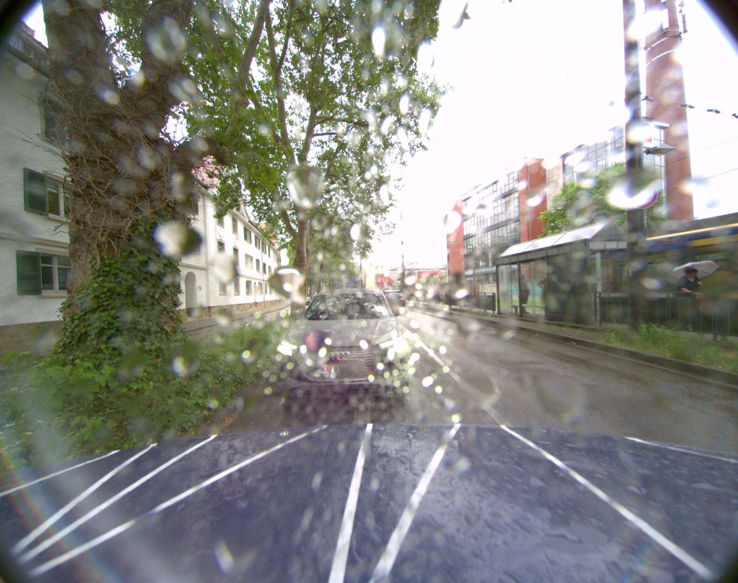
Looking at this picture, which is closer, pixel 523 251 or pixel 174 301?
pixel 174 301

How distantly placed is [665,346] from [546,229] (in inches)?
1098

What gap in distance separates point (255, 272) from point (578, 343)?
105 feet

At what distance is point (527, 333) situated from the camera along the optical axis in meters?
8.64

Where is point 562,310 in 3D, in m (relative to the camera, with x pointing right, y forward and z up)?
(6.34, 8.56, -0.53)

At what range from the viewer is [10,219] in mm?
8676

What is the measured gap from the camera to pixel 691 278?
20.9 ft

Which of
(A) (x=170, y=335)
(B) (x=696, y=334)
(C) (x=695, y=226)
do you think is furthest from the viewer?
(C) (x=695, y=226)

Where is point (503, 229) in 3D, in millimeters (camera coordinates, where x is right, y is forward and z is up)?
(19018, 37127, 9355)

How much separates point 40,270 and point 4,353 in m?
2.99

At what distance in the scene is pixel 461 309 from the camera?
51.3 ft

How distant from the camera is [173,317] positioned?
3481 millimetres

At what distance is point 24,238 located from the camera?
9.03 m

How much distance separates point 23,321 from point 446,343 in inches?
564

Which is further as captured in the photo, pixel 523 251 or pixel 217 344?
pixel 523 251

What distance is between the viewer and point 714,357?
15.2 ft

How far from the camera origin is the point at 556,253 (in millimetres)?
8670

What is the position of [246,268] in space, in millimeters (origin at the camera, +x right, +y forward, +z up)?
(-13567, 28270, 2804)

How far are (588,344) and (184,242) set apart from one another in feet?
29.8

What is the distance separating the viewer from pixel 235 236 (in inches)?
998

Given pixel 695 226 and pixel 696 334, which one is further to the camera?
pixel 695 226

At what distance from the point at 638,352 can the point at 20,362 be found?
15809 millimetres

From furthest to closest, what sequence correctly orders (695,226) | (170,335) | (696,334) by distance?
(695,226) > (696,334) > (170,335)
